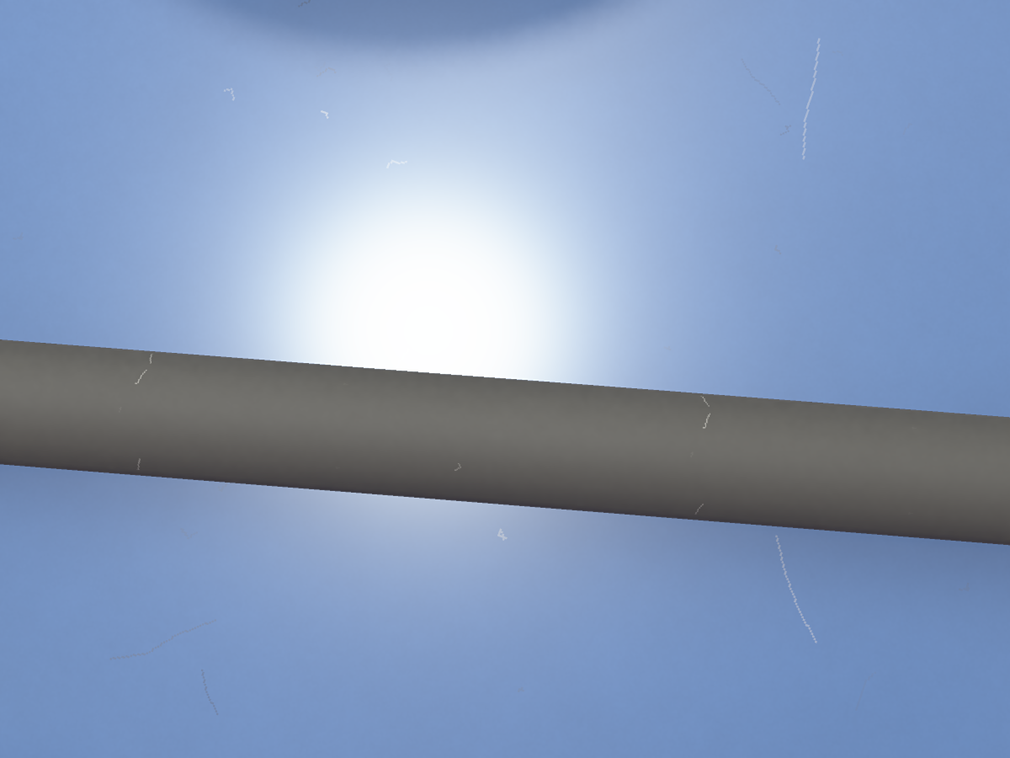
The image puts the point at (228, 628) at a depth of 9.2 inches.
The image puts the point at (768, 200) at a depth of 9.4 inches.
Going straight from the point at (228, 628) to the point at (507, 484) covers 2.7 inches.
